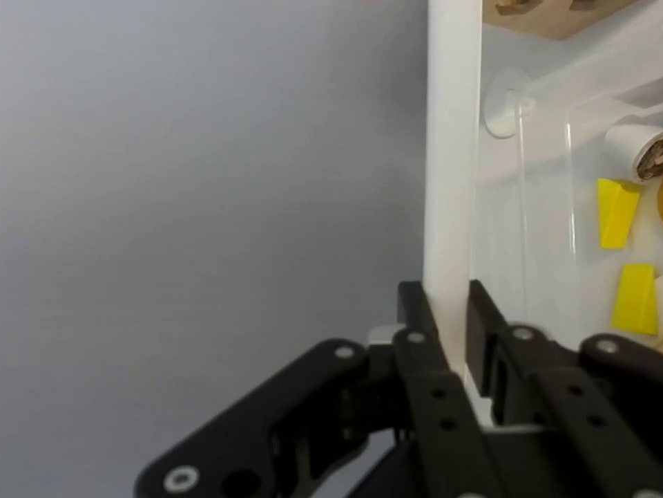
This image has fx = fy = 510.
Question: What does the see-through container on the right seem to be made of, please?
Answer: Clear plastic

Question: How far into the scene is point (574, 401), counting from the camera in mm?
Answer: 92 mm.

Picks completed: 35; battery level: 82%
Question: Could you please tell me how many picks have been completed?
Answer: 35 picks

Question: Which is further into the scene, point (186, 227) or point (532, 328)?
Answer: Point (186, 227).

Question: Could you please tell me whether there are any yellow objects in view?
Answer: Yes, there are.

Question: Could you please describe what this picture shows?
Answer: A black robotic gripper is positioned at a white bar or edge beside a plain grey surface, with a clear container holding yellow pieces and other items on the right.

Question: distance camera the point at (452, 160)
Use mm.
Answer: 144 mm.

